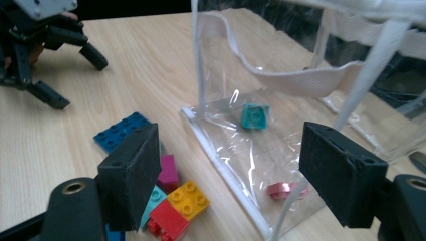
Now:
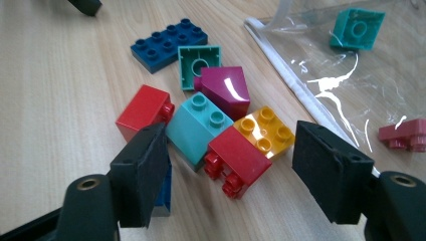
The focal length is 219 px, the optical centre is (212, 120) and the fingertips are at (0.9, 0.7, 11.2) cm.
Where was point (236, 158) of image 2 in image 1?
[167, 221]
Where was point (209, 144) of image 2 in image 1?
[150, 213]
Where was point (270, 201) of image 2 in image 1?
out of view
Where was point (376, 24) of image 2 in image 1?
[265, 113]
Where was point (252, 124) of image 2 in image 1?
[180, 194]
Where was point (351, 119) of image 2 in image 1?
[252, 181]
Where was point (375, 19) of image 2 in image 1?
[264, 110]
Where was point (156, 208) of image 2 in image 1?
out of view
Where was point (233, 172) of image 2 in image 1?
[165, 231]
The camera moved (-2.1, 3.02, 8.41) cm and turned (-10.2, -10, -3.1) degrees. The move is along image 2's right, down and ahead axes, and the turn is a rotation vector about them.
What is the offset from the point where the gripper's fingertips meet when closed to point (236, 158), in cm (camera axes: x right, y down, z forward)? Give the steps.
Match in image 1: (167, 221)
Lens distortion: small
Corrected for the turn = (167, 221) rotated by (10.2, 10, 3.1) degrees = (203, 174)
Shift in x = 203 − 236 = -33 px
Pixels from centre = 203 − 212 = -9 px
Depth = (focal length × move right − pixels from centre × move ahead) ÷ shift = (219 × (-2.1) − (-9) × 8.41) ÷ (-33) = (-459.9 − (-75.69)) ÷ (-33) = -384.21 ÷ (-33) = 11.6 cm
Right of the camera = (x − centre x) × depth ÷ focal length = (236 − 212) × 11.6 ÷ 219 = 1.3 cm
Down from the camera = (y − centre y) × depth ÷ focal length = (158 − 120) × 11.6 ÷ 219 = 2.0 cm
Offset = (right, down, depth) − fingertips = (1.3, 2.0, 11.6) − (0.9, 0.7, 11.2) = (0.4, 1.3, 0.4) cm
Would closing now pinch that exact spot? maybe
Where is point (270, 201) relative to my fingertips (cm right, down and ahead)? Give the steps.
Match in image 1: out of view, so can't triangulate
Depth ≈ 13.6 cm
Right of the camera = (x − centre x) × depth ÷ focal length = (270 − 212) × 13.6 ÷ 219 = 3.6 cm
Down from the camera = (y − centre y) × depth ÷ focal length = (201 − 120) × 13.6 ÷ 219 = 5.0 cm
Offset = (right, down, depth) − fingertips = (3.6, 5.0, 13.6) − (0.9, 0.7, 11.2) = (2.7, 4.3, 2.4) cm
Would closing now pinch that exact spot? no
